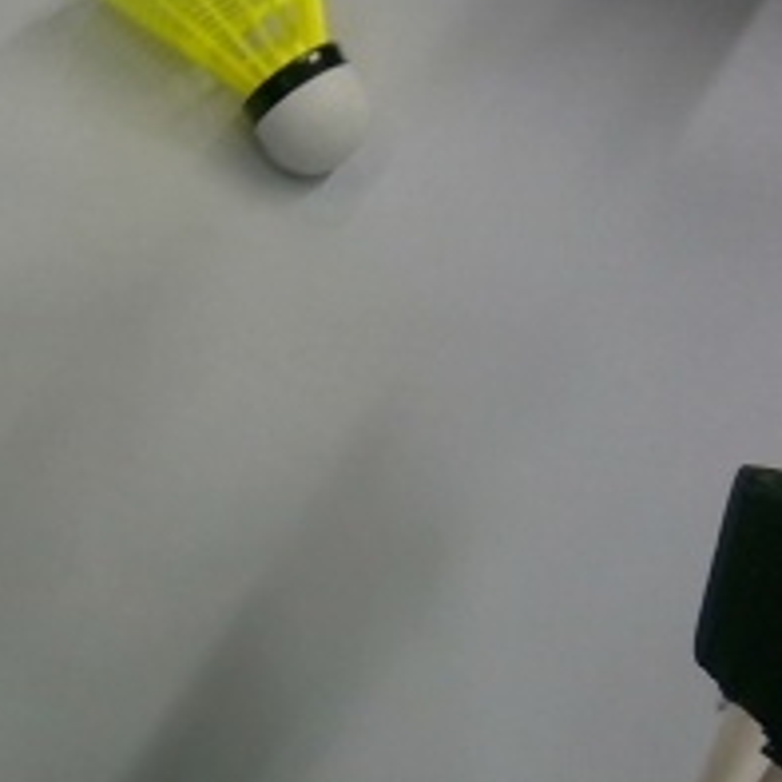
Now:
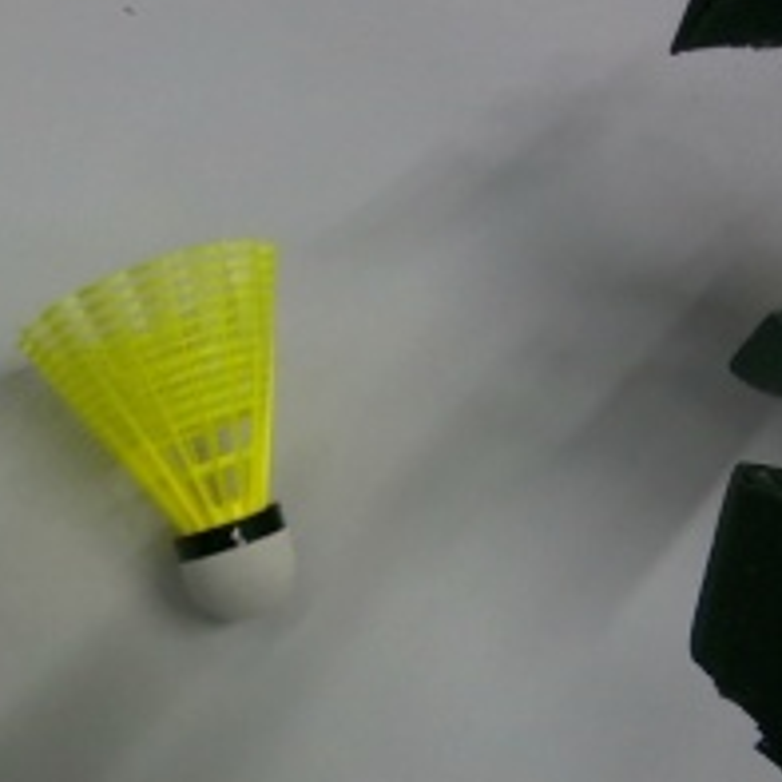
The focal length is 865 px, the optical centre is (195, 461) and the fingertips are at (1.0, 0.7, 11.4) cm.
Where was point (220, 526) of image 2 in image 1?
[284, 66]
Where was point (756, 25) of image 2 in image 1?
out of view
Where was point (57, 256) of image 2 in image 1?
out of view
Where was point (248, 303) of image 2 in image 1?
out of view
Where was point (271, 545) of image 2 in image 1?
[336, 78]
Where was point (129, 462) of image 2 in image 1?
[185, 50]
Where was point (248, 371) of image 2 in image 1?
out of view
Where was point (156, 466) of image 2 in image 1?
[203, 41]
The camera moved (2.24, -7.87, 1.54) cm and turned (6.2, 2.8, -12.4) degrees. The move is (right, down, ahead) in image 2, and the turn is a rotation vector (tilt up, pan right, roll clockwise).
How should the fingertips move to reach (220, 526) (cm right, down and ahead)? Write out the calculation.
Match in image 1: (284, 66)
Lens distortion: small
Corrected for the turn = (284, 66) rotated by (-6.2, -2.8, 12.4) degrees = (308, 198)
Shift in y = 198 − 526 = -328 px
Pixels from centre = 198 − 461 = -263 px
Depth = (focal length × move down − pixels from centre × move ahead) ÷ shift = (865 × (-7.87) − (-263) × 1.54) ÷ (-328) = (-6807.55 − (-405.02)) ÷ (-328) = -6402.53 ÷ (-328) = 19.5 cm
Right of the camera = (x − centre x) × depth ÷ focal length = (220 − 195) × 19.5 ÷ 865 = 0.6 cm
Down from the camera = (y − centre y) × depth ÷ focal length = (526 − 461) × 19.5 ÷ 865 = 1.5 cm
From the fingertips = (right, down, depth) − fingertips = (0.6, 1.5, 19.5) − (1.0, 0.7, 11.4) = (-0.4, 0.8, 8.1) cm
Between the fingers? no
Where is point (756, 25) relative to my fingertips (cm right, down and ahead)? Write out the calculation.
Match in image 1: out of view, so can't triangulate
Depth by eye ≈ 20.2 cm
Right of the camera ≈ 13.3 cm
Down from the camera ≈ -10.3 cm
From the fingertips = (right, down, depth) − fingertips = (13.3, -10.3, 20.2) − (1.0, 0.7, 11.4) = (12.3, -11.0, 8.8) cm
Between the fingers? no
